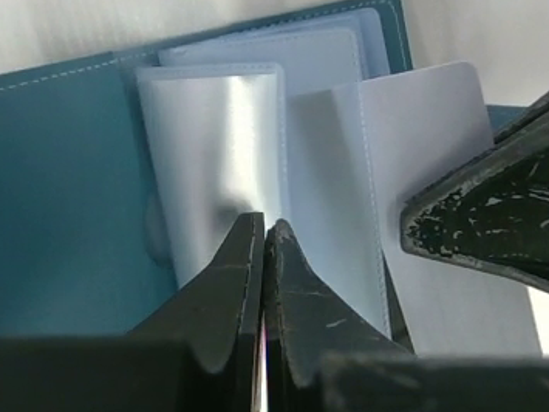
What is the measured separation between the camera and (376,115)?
15.0cm

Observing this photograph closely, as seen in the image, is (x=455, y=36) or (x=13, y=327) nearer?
(x=13, y=327)

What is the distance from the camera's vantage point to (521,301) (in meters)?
0.160

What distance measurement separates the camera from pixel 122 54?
0.172m

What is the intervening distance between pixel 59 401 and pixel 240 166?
126mm

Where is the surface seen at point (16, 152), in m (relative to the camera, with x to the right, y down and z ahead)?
(-0.070, -0.015, 0.161)

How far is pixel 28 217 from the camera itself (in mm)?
165

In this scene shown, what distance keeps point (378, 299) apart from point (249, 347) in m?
0.094

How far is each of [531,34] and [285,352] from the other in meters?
0.189

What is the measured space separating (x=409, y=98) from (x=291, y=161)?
1.60 inches

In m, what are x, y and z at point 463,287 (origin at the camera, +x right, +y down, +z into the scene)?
(0.049, 0.021, 0.162)

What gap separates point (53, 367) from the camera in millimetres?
34

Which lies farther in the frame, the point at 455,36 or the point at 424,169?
the point at 455,36

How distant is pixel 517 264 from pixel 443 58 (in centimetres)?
8.9

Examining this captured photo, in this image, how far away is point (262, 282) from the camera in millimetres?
106

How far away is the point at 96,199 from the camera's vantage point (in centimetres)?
17.1

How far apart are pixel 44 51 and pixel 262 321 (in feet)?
0.379

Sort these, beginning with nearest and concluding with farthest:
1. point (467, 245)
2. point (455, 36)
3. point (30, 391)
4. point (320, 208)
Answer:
1. point (30, 391)
2. point (467, 245)
3. point (320, 208)
4. point (455, 36)

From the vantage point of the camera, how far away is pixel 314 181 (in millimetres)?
170

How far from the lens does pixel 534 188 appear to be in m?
0.134

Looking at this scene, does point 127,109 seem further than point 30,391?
Yes

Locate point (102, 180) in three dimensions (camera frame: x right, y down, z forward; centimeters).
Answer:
(-4.9, -0.7, 17.1)

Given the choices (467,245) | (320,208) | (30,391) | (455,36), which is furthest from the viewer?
(455,36)
